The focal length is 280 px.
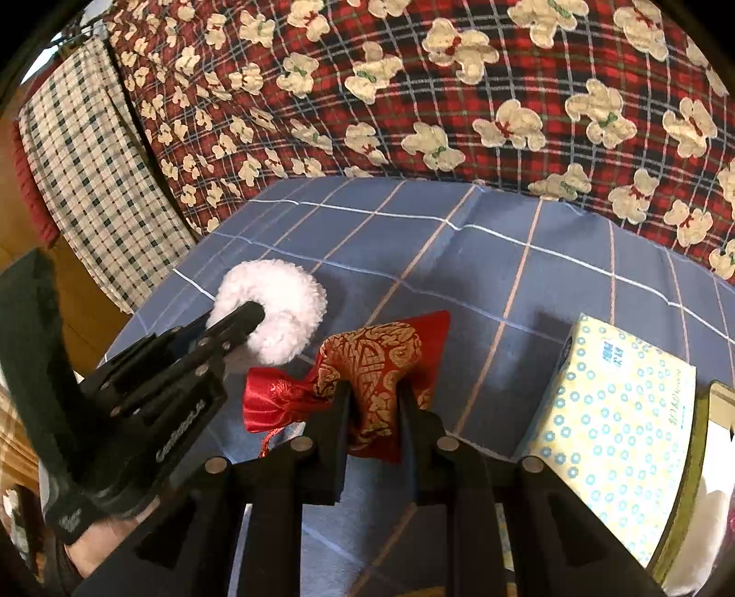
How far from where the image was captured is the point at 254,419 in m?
0.127

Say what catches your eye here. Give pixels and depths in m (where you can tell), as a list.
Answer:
- blue checked sheet (528, 257): 0.216 m
- green checked cloth (92, 175)
- tissue box (616, 413)
- pouch (372, 358): 0.113 m

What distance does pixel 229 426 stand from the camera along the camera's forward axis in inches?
7.08

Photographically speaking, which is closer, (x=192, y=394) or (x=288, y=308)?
(x=192, y=394)

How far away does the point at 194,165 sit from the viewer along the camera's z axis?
549 millimetres

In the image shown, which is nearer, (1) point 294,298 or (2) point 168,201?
(1) point 294,298

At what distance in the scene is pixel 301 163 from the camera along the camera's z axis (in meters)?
0.435

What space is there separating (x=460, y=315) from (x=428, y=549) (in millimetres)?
157

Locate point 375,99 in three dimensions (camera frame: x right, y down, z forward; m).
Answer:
(0.005, -0.247, 0.253)

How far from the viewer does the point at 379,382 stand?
10.6 centimetres

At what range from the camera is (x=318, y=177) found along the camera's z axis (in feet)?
1.401

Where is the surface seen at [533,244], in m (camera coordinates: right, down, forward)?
(0.150, -0.066, 0.224)

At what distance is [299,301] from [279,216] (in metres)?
0.264

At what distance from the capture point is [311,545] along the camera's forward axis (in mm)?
121

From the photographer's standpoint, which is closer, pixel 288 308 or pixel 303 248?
pixel 288 308

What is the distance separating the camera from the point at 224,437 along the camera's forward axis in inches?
6.89

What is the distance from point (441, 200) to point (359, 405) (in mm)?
263

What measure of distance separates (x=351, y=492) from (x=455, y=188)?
32.0cm
